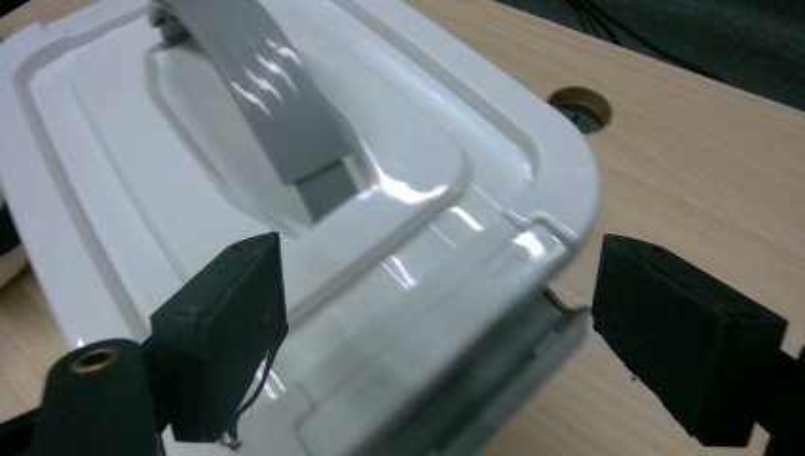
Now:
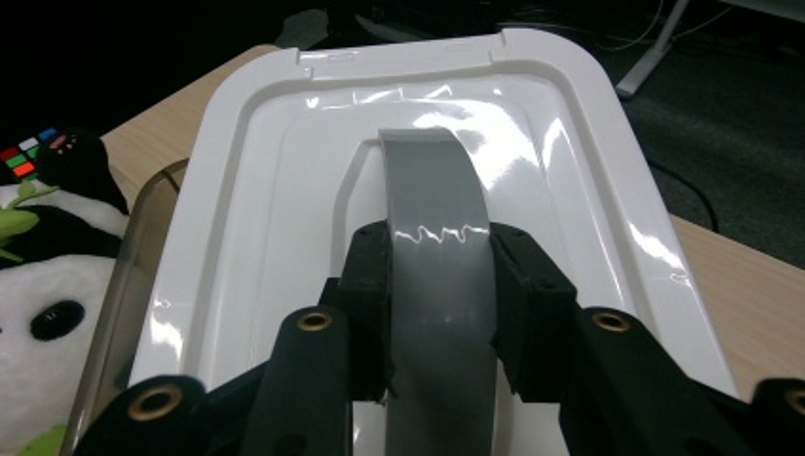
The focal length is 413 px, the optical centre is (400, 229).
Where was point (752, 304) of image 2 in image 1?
[776, 172]
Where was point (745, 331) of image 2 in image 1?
[760, 202]
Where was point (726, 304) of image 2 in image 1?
[740, 172]
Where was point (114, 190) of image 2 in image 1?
out of view
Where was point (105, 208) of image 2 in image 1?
out of view
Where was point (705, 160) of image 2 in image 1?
[754, 59]
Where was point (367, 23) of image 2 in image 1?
out of view
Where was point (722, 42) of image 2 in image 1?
out of view
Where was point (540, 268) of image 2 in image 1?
on the gripper
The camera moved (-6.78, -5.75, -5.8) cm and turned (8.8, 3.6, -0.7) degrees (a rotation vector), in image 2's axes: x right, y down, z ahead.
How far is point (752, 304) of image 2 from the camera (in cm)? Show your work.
In image 1: (776, 172)
Lens distortion: small
Without the rotation = (776, 172) rotated by (-8.8, -3.6, 0.7) degrees = (729, 241)
Shift in y = 241 - 304 = -63 px
Pixels from centre = 241 - 229 = 12 px
Depth = (focal length × move down - pixels from centre × move ahead) / shift = (413 × (-5.75) - 12 × (-5.8)) / (-63) = (-2374.75 - (-69.6)) / (-63) = -2305.15 / (-63) = 36.6 cm
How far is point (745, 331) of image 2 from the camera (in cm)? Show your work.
In image 1: (760, 202)
Lens distortion: small
Without the rotation = (760, 202) rotated by (-8.8, -3.6, 0.7) degrees = (717, 269)
Shift in y = 269 - 331 = -62 px
Pixels from centre = 269 - 229 = 40 px
Depth = (focal length × move down - pixels from centre × move ahead) / shift = (413 × (-5.75) - 40 × (-5.8)) / (-62) = (-2374.75 - (-232)) / (-62) = -2142.75 / (-62) = 34.6 cm
